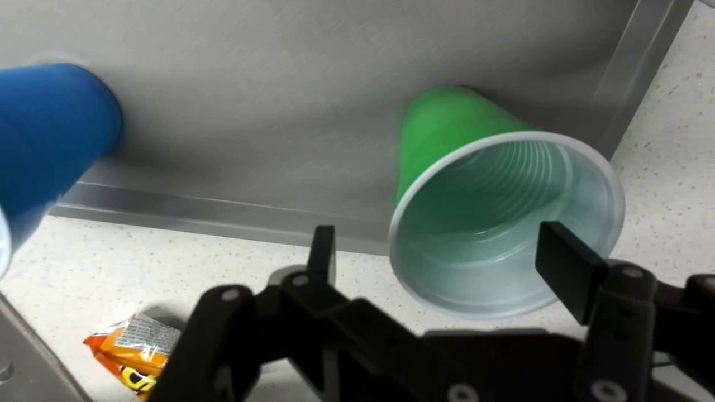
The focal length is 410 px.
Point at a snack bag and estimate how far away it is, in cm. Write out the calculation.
Pixel: (132, 345)
Endpoints: (111, 372), (157, 321)
Size in the image = sqrt((157 - 111)**2 + (372 - 321)**2) = 69 px
Real size ~ 5.3 cm
Distance from the camera = focal length * real size / size in the image = 410 * 5.3 / 69 = 31.5 cm
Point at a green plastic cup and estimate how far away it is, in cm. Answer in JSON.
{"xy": [497, 176], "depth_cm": 23.8}
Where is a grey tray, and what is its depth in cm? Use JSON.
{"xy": [266, 87], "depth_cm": 24.9}
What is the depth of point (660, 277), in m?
0.340
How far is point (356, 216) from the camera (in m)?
0.300
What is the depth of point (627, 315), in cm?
8.9
